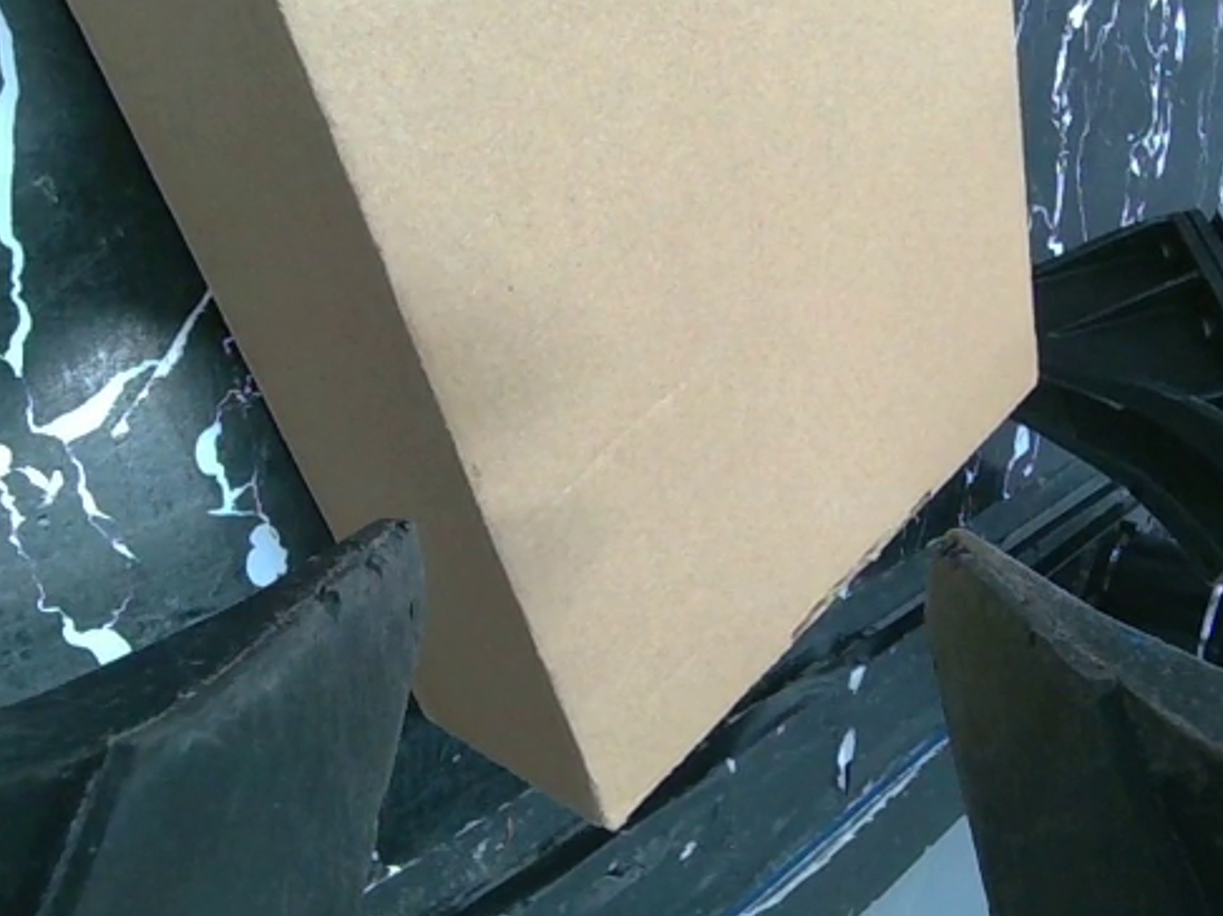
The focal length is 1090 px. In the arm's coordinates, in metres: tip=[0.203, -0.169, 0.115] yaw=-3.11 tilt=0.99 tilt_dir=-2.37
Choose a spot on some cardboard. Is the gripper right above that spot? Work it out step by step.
Cardboard: pixel (562, 71)
Spot straight below the gripper: (488, 480)
Offset right in the picture ≈ 0.015 m
Offset up in the picture ≈ 0.064 m
Picture right, in the arm's axes = (cos(yaw), sin(yaw)) = (cos(-3.11), sin(-3.11)) = (-1.000, -0.032)
Picture up, in the arm's axes = (-sin(yaw), cos(yaw)) = (0.032, -1.000)
Move = offset right × picture right + offset up × picture up = 0.015 × (-1.000, -0.032) + 0.064 × (0.032, -1.000) = (-0.013, -0.064) m
New position = tip + move = (0.203, -0.169) + (-0.013, -0.064) = (0.190, -0.233) m
Length of the move = √((-0.013)² + (-0.064)²) = 0.065 m
Lined up (within 0.02 m)? 0.065 ≥ 0.02, so no
